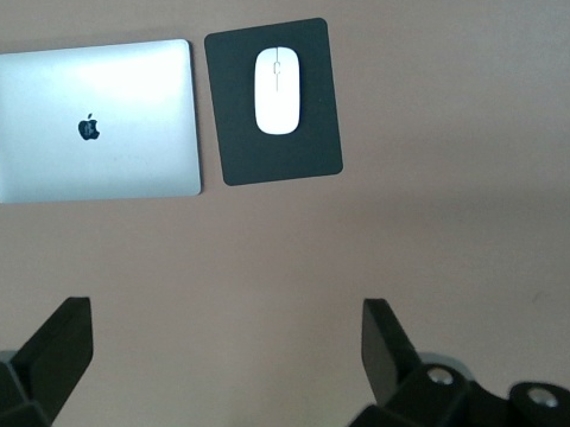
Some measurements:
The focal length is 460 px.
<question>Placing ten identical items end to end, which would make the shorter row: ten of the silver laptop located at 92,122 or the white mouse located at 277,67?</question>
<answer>the white mouse</answer>
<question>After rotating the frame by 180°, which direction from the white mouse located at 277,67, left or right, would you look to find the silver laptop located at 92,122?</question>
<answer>right</answer>
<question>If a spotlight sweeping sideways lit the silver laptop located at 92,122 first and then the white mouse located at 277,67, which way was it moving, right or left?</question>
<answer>right</answer>
